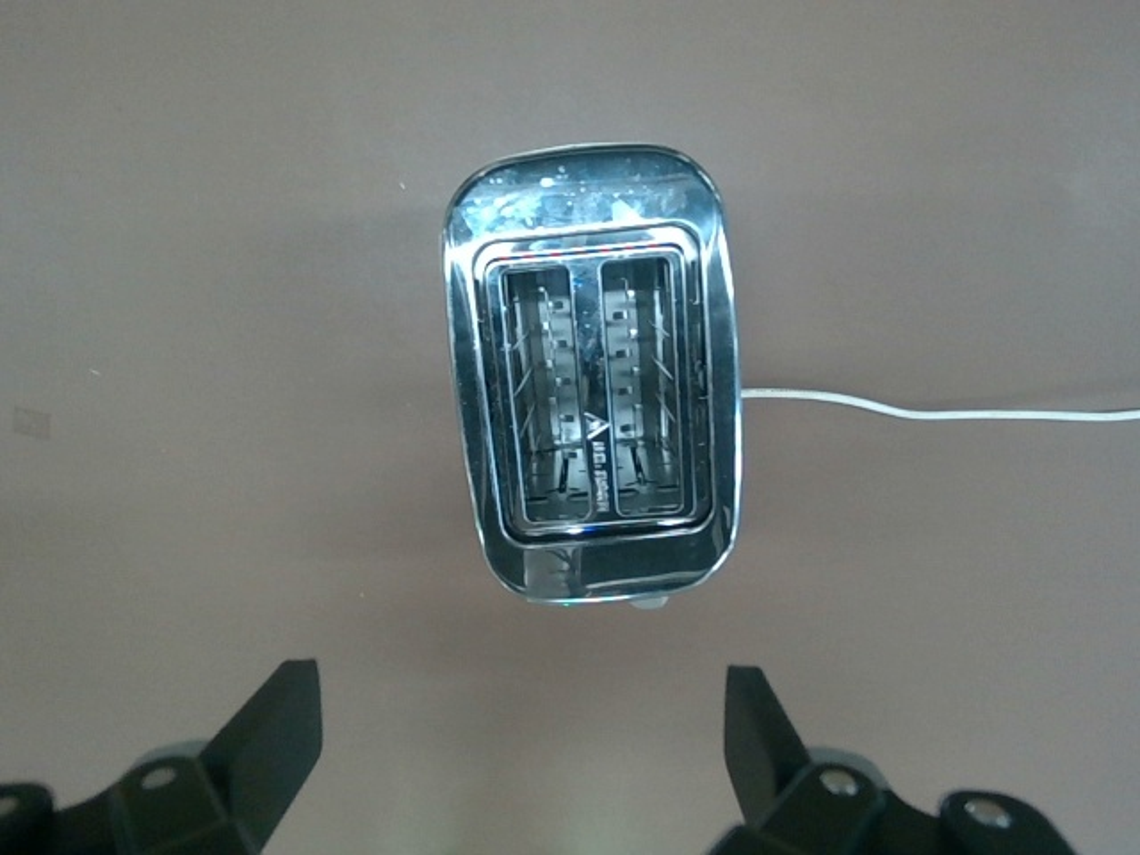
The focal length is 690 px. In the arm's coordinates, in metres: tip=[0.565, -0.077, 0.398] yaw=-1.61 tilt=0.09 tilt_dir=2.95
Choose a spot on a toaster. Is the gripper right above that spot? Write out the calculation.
Toaster: pixel (588, 419)
Going straight down, the gripper lands at: (556, 452)
Gap right in the image: about 0.018 m
Gap up in the image: about 0.020 m
Image right, in the arm's axes = (cos(yaw), sin(yaw)) = (cos(-1.61), sin(-1.61)) = (-0.039, -0.999)
Image up, in the arm's axes = (-sin(yaw), cos(yaw)) = (0.999, -0.039)
Move = gap right * image right + gap up * image up = 0.018 * (-0.039, -0.999) + 0.020 * (0.999, -0.039) = (0.019, -0.019) m
Target = tip + move = (0.565, -0.077) + (0.019, -0.019) = (0.584, -0.096) m
Length of the move = sqrt(0.019^2 + (-0.019)^2) = 0.027 m
Lined up (within 0.02 m)? 0.027 >= 0.02, so no
